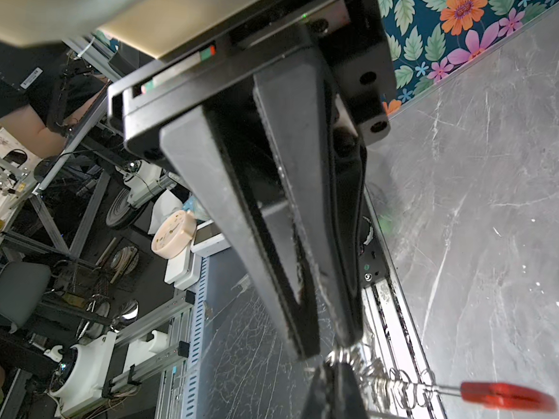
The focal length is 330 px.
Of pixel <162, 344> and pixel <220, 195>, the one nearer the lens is pixel <220, 195>.
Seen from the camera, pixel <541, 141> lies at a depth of 47.1 centimeters.
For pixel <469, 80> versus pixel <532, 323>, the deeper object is pixel <469, 80>.
